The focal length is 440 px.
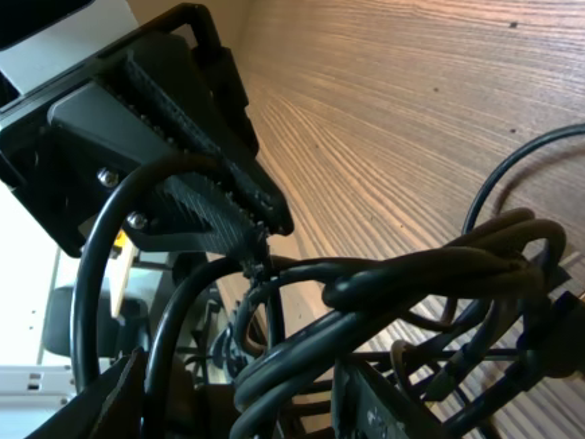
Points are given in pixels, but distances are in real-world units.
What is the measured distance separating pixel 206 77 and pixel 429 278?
0.405 ft

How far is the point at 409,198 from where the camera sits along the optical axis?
33.4 cm

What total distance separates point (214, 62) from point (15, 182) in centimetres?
8.9

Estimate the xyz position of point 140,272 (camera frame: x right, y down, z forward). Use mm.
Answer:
(-891, 312, 2475)

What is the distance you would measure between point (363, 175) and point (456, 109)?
0.099 metres

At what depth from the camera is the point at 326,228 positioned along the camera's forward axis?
42.4 centimetres

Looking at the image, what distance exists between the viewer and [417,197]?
328 mm

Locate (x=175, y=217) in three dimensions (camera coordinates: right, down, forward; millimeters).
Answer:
(-40, -1, 145)

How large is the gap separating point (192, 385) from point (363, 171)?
24.9 centimetres

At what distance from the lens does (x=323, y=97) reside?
1.541 ft

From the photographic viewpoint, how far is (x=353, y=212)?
1.288ft

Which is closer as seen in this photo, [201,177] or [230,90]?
[201,177]

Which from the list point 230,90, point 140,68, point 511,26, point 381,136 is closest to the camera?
point 140,68

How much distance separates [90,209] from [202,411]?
276 mm

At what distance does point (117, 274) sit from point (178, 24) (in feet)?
7.329

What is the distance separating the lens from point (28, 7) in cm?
11.9

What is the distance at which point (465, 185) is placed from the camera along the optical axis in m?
0.293

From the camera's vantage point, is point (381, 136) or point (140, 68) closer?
point (140, 68)

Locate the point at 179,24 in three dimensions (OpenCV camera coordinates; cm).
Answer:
(-4.4, -7.6, 16.7)

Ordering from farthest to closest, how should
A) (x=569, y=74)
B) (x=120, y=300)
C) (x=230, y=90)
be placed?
(x=120, y=300), (x=569, y=74), (x=230, y=90)

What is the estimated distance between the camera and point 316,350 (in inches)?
3.95

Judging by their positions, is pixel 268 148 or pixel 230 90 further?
pixel 268 148

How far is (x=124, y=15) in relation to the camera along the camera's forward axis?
0.148 meters
